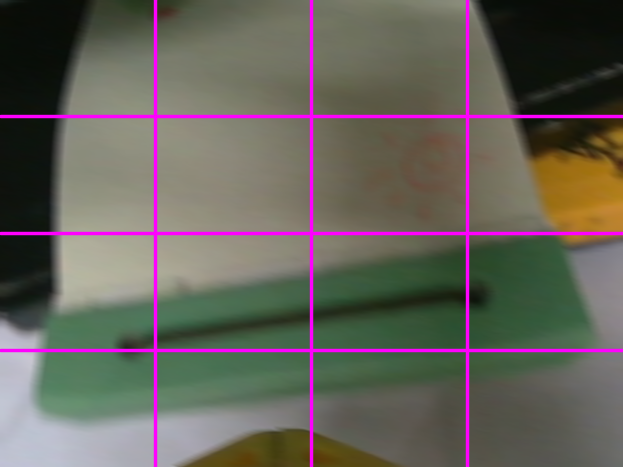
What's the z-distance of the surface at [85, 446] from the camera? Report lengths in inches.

~5.3 inches

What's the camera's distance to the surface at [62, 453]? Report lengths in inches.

~5.3 inches

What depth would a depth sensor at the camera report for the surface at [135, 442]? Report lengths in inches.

~5.3 inches

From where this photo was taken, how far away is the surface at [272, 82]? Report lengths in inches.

~4.7 inches

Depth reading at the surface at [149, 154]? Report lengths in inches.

~4.6 inches

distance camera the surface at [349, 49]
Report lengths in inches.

~4.8 inches

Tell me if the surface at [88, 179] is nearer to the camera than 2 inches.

Nope

